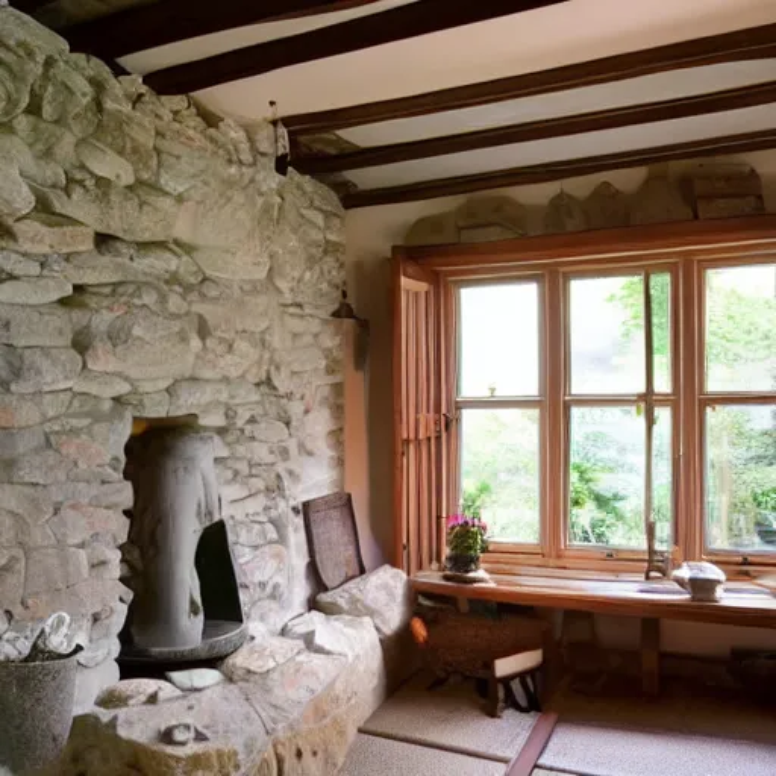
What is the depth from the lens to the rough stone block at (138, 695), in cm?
237.3
